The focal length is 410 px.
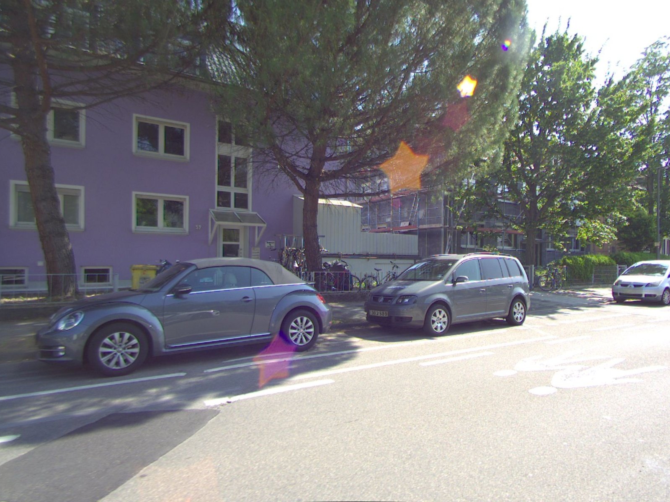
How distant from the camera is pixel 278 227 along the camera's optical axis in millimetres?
18165

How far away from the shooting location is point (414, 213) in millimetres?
24986

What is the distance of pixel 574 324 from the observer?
8.52m

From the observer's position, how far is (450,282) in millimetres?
8326

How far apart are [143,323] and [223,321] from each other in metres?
1.02

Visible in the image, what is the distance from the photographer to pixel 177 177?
52.8 feet

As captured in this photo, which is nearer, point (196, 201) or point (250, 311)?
point (250, 311)

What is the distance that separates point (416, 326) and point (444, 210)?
50.4 feet

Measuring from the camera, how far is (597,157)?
55.1 feet

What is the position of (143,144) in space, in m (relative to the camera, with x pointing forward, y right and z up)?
(15.63, -7.03, 3.75)

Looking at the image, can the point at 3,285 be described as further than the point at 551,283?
No

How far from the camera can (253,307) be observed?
633 cm

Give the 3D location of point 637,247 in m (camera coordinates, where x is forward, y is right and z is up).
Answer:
(23.88, 18.28, 0.19)

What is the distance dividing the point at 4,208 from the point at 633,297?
843 inches

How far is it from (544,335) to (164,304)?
6.54 m

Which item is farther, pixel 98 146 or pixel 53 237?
pixel 98 146

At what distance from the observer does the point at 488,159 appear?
12636mm

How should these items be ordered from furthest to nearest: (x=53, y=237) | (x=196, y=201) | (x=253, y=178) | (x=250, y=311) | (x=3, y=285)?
(x=253, y=178) > (x=196, y=201) > (x=3, y=285) > (x=53, y=237) > (x=250, y=311)

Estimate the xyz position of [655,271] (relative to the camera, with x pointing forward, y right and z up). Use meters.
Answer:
(13.82, 11.24, -0.70)

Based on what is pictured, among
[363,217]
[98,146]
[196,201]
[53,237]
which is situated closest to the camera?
[53,237]

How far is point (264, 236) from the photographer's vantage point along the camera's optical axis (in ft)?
58.6

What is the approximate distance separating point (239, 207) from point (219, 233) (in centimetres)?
130

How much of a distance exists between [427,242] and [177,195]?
13794 millimetres
